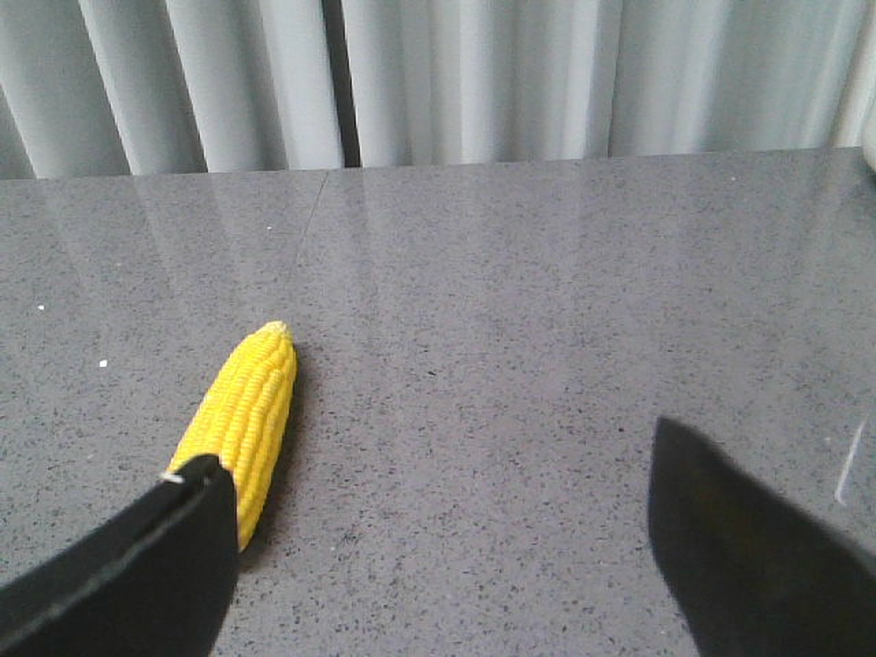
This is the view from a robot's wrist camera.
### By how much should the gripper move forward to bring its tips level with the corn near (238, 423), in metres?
About 0.212 metres along the axis.

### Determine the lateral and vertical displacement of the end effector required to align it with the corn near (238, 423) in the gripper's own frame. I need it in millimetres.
Shift 107 millimetres to the left and 107 millimetres down.

